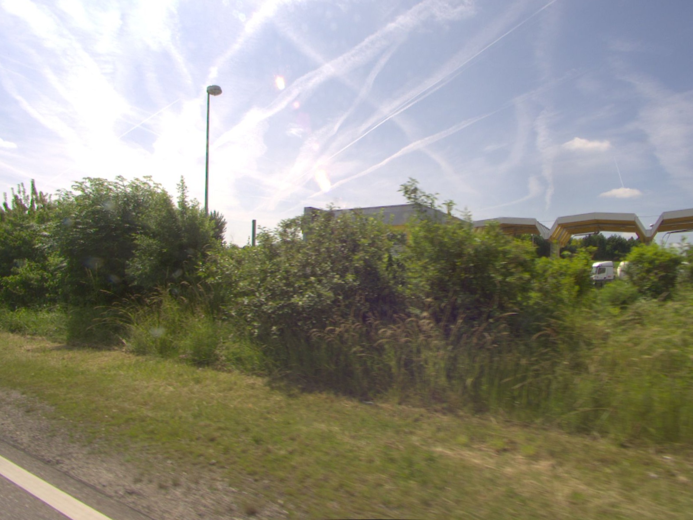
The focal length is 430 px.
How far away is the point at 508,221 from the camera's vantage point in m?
24.4

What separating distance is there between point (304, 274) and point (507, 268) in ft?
10.6

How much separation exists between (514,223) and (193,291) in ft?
65.3

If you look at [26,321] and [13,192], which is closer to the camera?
[26,321]

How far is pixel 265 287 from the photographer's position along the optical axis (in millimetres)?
6405

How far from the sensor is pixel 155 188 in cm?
1017

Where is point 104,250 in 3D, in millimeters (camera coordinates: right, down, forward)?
(-5804, -207, 10616)

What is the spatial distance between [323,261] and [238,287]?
1558 mm

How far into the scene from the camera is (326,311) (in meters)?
5.81

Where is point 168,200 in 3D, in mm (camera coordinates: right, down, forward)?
(-4036, -1293, 9969)

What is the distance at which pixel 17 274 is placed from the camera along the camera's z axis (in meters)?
14.7

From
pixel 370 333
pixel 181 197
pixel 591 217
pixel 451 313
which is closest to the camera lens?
pixel 451 313

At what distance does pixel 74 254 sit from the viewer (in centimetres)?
1078

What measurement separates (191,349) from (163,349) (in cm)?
103

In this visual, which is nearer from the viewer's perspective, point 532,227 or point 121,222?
point 121,222

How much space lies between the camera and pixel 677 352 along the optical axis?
13.7 ft

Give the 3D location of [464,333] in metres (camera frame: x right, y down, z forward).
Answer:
(1.52, 0.91, 5.38)

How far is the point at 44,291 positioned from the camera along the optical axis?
13.5 metres

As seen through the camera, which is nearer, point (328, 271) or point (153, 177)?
point (328, 271)

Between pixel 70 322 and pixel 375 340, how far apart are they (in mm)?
7928

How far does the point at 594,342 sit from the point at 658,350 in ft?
2.28

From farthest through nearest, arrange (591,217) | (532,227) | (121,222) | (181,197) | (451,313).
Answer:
(532,227)
(591,217)
(121,222)
(181,197)
(451,313)

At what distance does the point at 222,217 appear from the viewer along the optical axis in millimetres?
56910
